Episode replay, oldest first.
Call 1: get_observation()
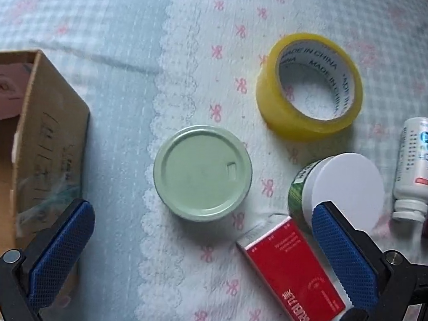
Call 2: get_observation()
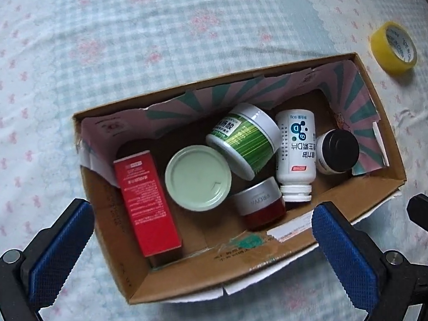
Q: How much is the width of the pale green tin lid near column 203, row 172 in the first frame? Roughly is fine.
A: 67 mm
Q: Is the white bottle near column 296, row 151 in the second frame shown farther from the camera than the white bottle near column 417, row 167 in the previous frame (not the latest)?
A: yes
